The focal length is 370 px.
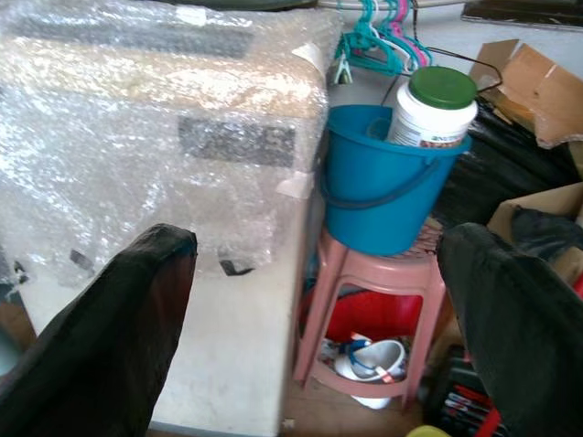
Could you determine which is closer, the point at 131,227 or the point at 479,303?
the point at 479,303

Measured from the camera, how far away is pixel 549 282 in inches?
2.71

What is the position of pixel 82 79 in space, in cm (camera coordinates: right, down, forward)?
(-24.5, -16.4, 43.3)

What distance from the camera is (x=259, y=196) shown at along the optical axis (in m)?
0.468

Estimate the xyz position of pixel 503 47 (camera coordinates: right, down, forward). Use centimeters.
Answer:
(47.7, -38.6, 82.8)

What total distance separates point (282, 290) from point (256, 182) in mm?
187

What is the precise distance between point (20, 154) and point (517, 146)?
905 mm

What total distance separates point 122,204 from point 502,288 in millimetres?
486

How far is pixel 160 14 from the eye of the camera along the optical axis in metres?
0.447

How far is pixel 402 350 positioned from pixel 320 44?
72.5 centimetres

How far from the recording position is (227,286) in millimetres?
561

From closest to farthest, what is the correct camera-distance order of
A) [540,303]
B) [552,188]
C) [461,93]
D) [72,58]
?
[540,303] → [72,58] → [461,93] → [552,188]

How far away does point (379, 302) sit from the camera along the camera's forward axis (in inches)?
37.05

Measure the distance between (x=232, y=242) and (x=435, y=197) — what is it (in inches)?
16.46

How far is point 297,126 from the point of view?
0.433 m

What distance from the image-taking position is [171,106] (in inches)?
16.98

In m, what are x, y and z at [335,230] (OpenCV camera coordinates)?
(0.091, 0.025, 0.775)

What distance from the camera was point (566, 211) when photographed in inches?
32.01

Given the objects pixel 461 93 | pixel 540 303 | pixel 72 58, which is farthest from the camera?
pixel 461 93

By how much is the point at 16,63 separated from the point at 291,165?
351 mm

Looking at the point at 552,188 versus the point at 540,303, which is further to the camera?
the point at 552,188

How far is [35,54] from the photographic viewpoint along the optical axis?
438mm

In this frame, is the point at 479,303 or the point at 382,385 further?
the point at 382,385
